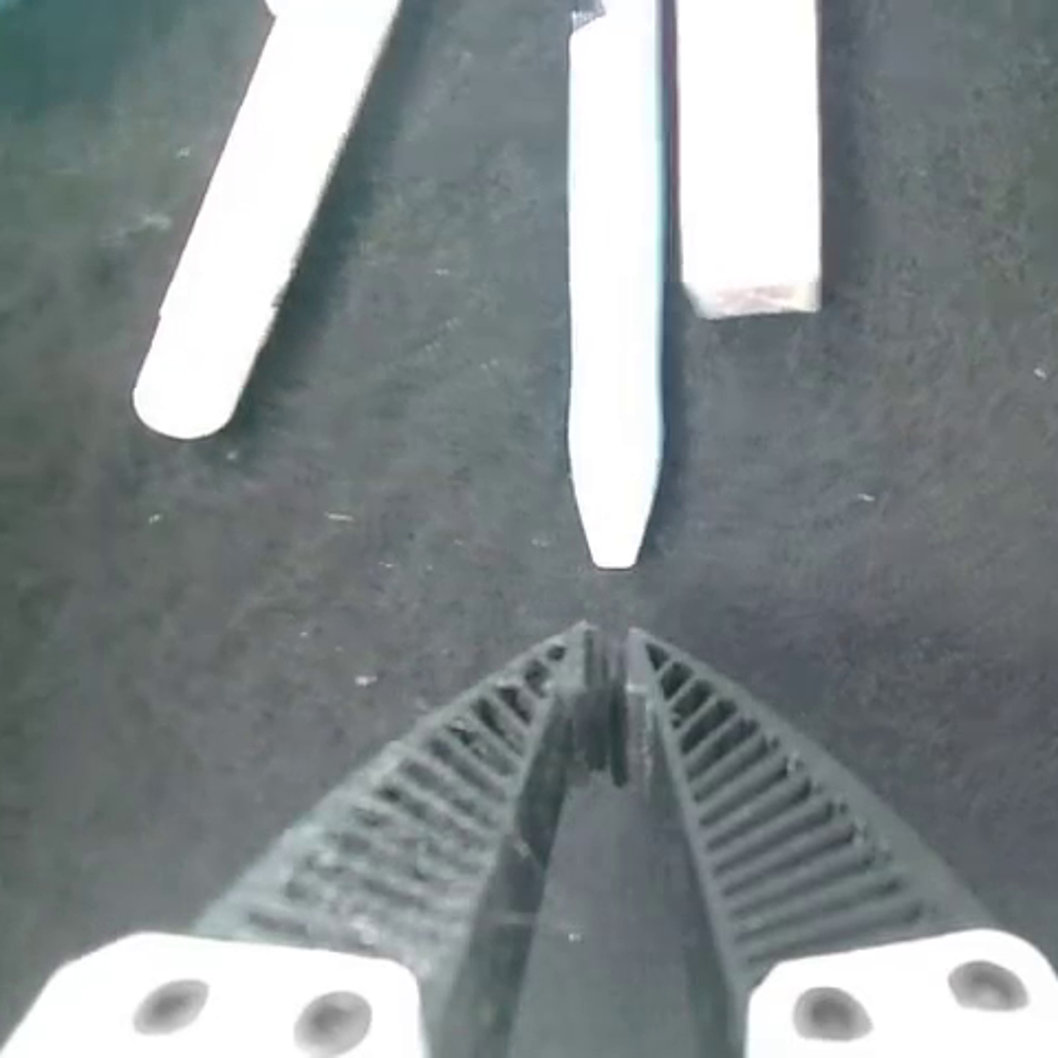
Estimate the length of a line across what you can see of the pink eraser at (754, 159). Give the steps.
Actual span ≈ 2.0 cm
Opposite edges: (677, 159), (821, 159)
Span in pixels = 821 − 677 = 144 px
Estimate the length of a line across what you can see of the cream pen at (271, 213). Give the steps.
Actual span ≈ 1.6 cm
Opposite edges: (208, 190), (309, 228)
Span in pixels = √((309 − 208)² + (228 − 190)²) = 108 px
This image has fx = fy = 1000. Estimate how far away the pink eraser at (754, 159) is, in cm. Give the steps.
Depth = focal length × actual span ÷ span in pixels = 1000 × 2.0 ÷ 144 = 13.9 cm
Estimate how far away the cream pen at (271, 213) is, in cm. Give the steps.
Depth = focal length × actual span ÷ span in pixels = 1000 × 1.6 ÷ 108 = 14.8 cm
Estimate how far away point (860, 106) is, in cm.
14.8
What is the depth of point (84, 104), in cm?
15.4
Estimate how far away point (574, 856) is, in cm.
13.9
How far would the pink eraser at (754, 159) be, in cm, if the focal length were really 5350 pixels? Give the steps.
Depth = focal length × actual span ÷ span in pixels = 5350 × 2.0 ÷ 144 = 74.3 cm
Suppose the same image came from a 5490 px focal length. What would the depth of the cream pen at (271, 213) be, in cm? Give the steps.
Depth = focal length × actual span ÷ span in pixels = 5490 × 1.6 ÷ 108 = 81.3 cm
